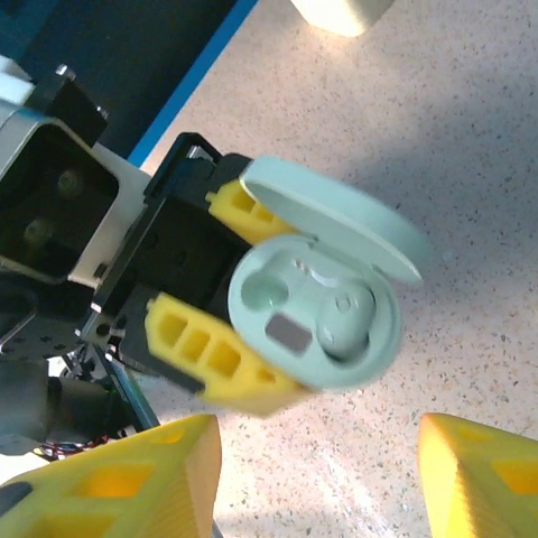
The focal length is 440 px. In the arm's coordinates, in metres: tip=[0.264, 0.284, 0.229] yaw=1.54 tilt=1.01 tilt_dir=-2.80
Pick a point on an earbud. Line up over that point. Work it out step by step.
Earbud: pixel (346, 314)
Going straight down, the gripper lands at: (504, 464)
Offset right in the image ≈ -0.003 m
Offset up in the image ≈ 0.035 m
Image right, in the arm's axes = (cos(yaw), sin(yaw)) = (cos(1.54), sin(1.54)) = (0.031, 1.000)
Image up, in the arm's axes = (-sin(yaw), cos(yaw)) = (-1.000, 0.031)
Move = offset right × image right + offset up × image up = -0.003 × (0.031, 1.000) + 0.035 × (-1.000, 0.031) = (-0.035, -0.002) m
Target = tip + move = (0.264, 0.284) + (-0.035, -0.002) = (0.229, 0.282) m
Distance to move = √((-0.035)² + (-0.002)²) = 0.035 m
Already lined up (within 0.02 m)? 0.035 ≥ 0.02, so no
